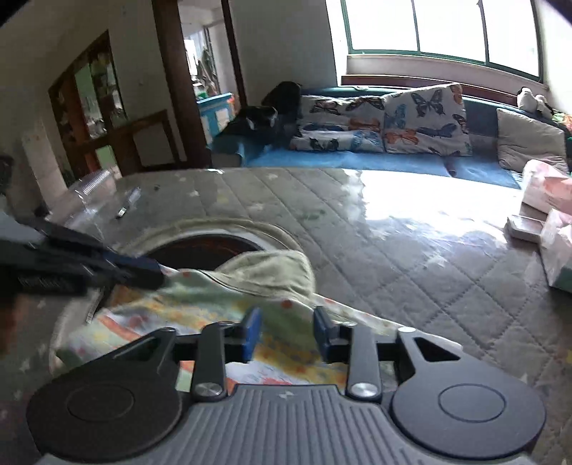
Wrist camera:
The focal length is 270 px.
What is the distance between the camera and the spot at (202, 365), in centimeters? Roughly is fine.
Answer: Somewhere near 7cm.
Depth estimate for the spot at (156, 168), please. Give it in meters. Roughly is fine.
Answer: Estimated at 2.82m.
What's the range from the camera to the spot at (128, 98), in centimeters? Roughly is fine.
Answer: 233cm.
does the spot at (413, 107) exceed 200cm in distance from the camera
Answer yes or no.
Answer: no
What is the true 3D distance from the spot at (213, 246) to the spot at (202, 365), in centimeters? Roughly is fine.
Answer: I get 26cm.
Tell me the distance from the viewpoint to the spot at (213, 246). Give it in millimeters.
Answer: It's about 322mm away.
